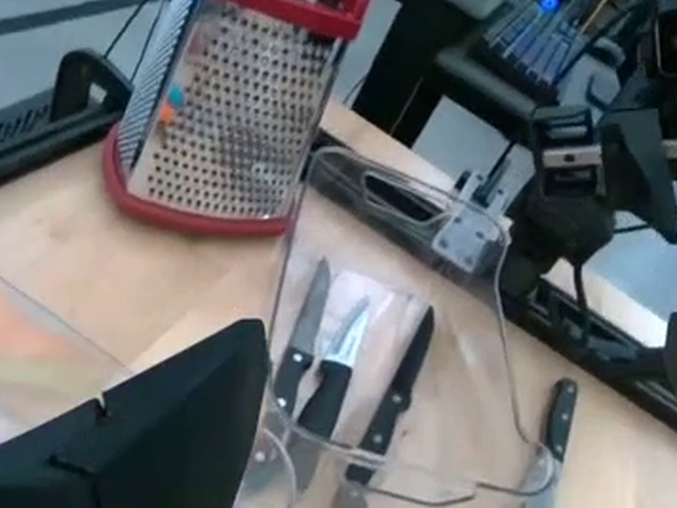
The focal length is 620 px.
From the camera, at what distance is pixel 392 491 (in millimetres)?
315

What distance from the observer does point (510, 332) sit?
57.7cm

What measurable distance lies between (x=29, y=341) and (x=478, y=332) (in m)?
0.354

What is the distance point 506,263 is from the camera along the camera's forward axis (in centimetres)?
57.9

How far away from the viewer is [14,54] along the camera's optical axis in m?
2.009

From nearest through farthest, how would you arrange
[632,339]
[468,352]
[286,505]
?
[286,505]
[468,352]
[632,339]

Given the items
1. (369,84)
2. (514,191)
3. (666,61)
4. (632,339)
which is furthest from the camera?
(369,84)

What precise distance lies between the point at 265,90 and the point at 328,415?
22.7 centimetres

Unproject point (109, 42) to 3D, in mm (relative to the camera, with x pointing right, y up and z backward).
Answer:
(-816, 760, -2272)

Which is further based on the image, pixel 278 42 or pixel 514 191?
pixel 514 191

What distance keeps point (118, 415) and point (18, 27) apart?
2412 millimetres

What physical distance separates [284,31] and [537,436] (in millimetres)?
367

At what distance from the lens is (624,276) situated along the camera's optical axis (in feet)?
8.501

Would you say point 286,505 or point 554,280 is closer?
point 286,505

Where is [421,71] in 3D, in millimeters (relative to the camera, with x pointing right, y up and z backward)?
(122, 267, -884)

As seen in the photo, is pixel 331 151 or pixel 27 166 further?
pixel 331 151

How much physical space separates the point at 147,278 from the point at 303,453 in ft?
0.675

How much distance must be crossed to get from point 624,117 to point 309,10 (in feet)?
0.689

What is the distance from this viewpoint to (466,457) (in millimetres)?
452

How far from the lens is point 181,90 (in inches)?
16.77

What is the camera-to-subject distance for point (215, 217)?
1.618 ft

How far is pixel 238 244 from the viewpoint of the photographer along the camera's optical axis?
51.1cm

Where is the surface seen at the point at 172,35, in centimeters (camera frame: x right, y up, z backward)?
(-11.0, 14.6, -41.7)
